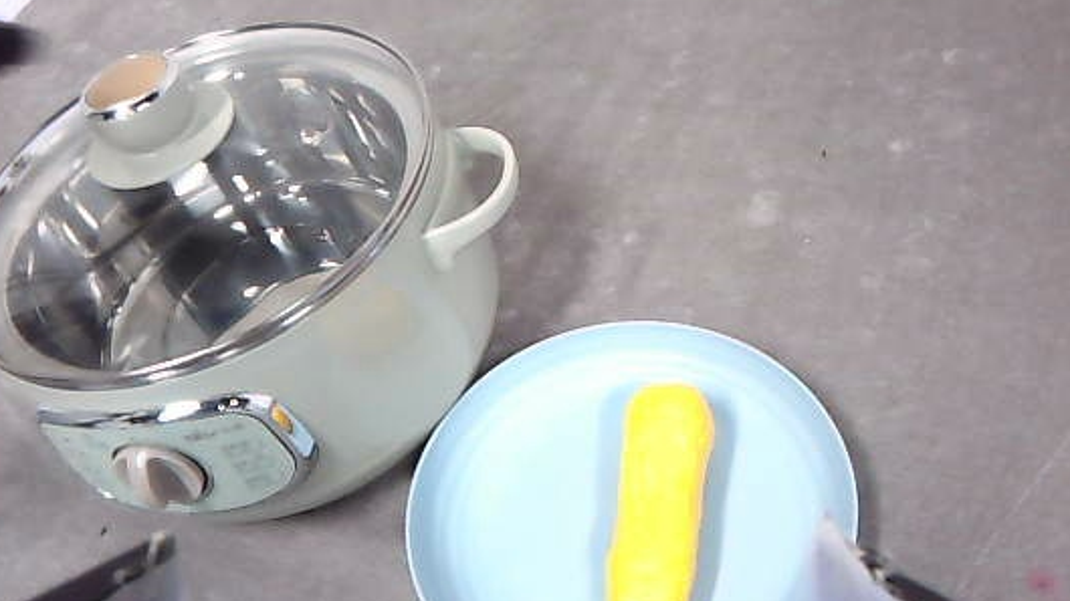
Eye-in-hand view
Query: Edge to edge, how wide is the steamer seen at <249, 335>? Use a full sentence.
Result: For the steamer seen at <249, 335>, the width is 23.7 cm.
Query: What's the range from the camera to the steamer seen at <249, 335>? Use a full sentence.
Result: Relative to the camera, the steamer seen at <249, 335> sits at a depth of 36.1 cm.
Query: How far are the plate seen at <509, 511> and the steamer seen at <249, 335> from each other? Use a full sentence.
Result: The plate seen at <509, 511> and the steamer seen at <249, 335> sit about 15.2 cm from each other.
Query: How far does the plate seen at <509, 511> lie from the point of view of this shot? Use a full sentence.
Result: The z-distance from the camera to the plate seen at <509, 511> is 43.8 cm.
